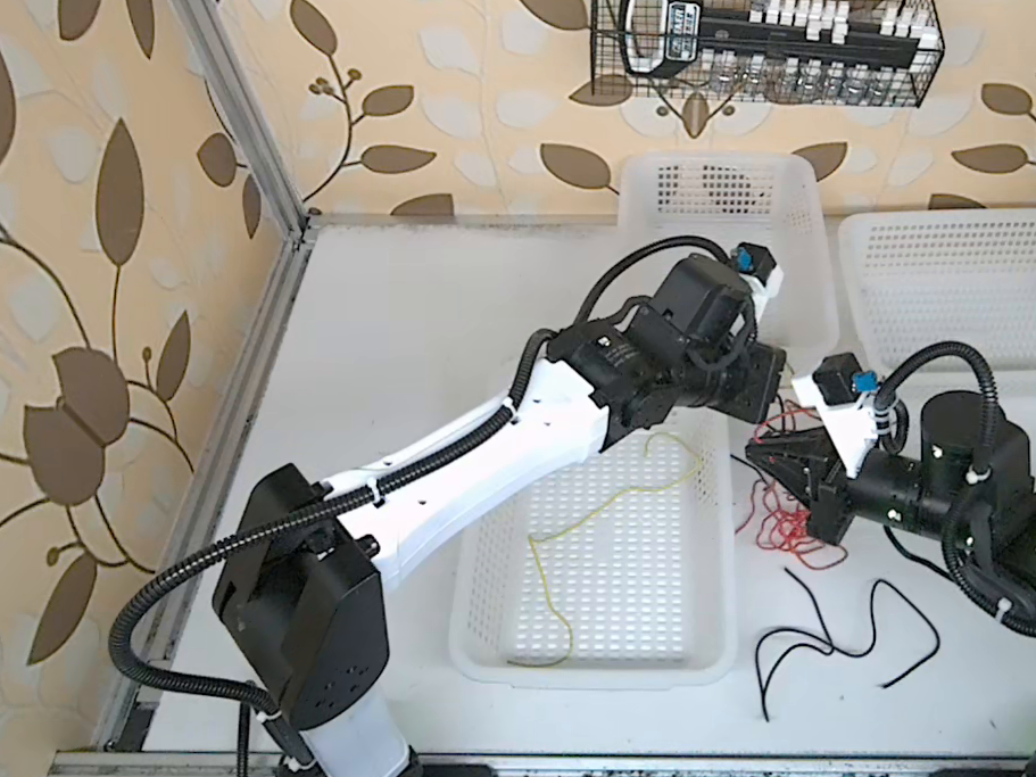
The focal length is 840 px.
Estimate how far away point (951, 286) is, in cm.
113.4
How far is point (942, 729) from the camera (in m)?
0.80
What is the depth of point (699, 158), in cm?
116.5
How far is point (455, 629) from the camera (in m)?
0.77
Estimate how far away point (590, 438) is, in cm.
54.8
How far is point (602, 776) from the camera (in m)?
0.78
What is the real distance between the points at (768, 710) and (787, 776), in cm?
5.7
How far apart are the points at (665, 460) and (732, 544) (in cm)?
19.2
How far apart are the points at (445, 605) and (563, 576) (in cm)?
15.9
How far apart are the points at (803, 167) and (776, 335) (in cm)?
24.1
